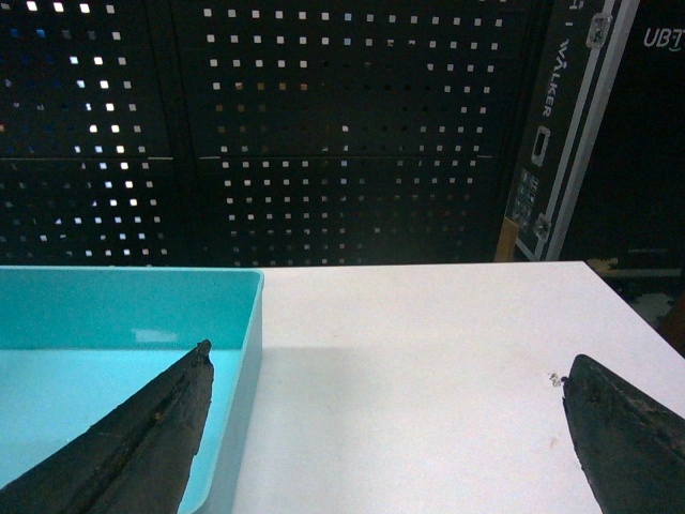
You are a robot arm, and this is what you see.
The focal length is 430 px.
**Question:** distance from camera to pixel column 378, row 232?
**Answer:** 0.877 meters.

**Question:** How much larger is the depth of pixel column 182, row 170 than that of pixel column 315, row 408?
**Answer:** 0.380 meters.

**Question:** Looking at this photo, what's the depth of pixel column 180, row 232?
**Answer:** 0.835 meters.

**Question:** Am I right that pixel column 113, row 384 is closer to the camera than pixel column 97, row 482, or not? Answer yes or no.
**Answer:** No.

**Question:** Please give distance of pixel column 113, row 384 from pixel column 315, row 408.
**Answer:** 0.198 meters.

**Question:** Pixel column 207, row 35 from pixel column 378, row 232, distance?
**Answer:** 0.457 meters.

